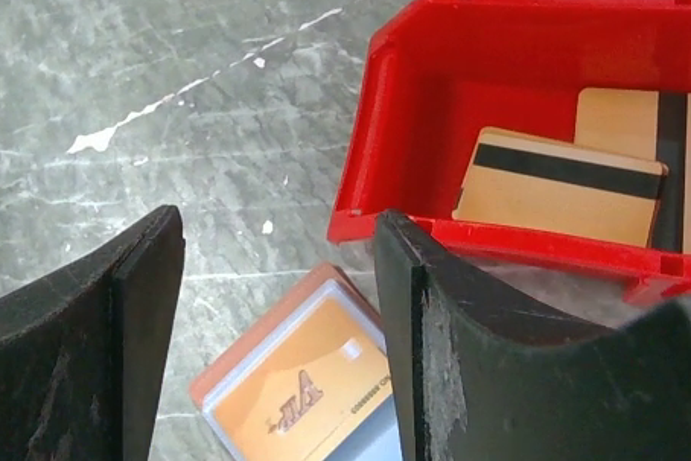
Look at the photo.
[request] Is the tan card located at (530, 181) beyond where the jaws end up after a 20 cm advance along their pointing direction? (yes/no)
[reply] no
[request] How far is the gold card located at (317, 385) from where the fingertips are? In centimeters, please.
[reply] 17.9 cm
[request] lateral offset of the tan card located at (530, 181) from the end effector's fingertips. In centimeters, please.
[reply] right: 11.8 cm
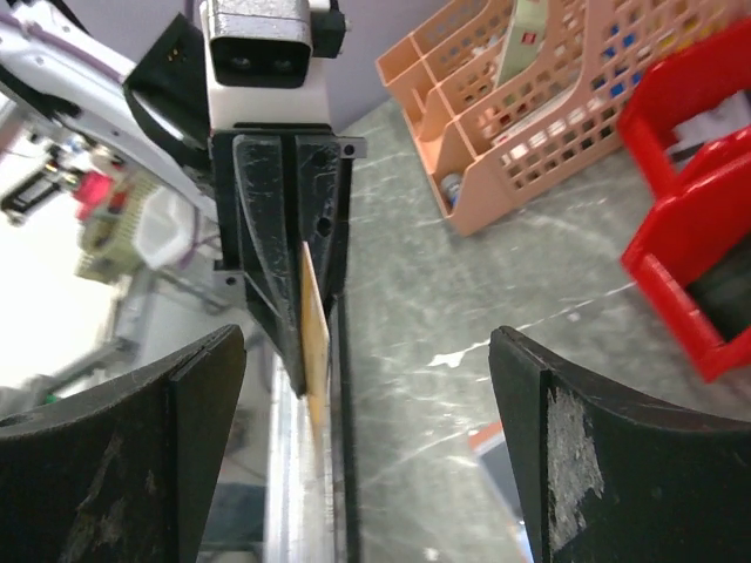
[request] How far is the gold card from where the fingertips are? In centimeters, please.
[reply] 5.1 cm
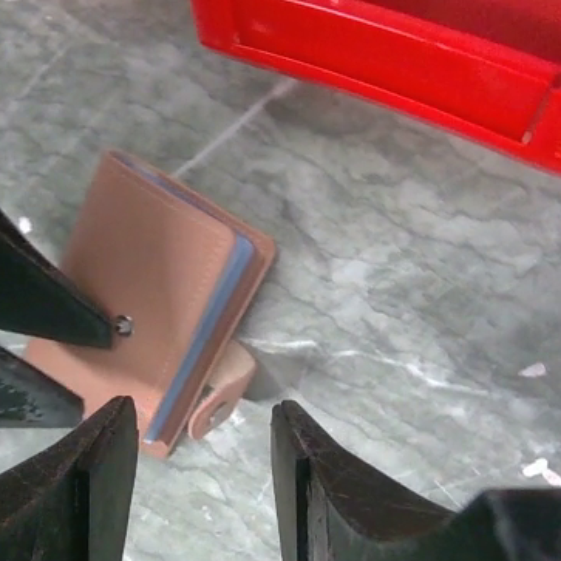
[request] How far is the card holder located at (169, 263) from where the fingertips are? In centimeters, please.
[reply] 8.3 cm
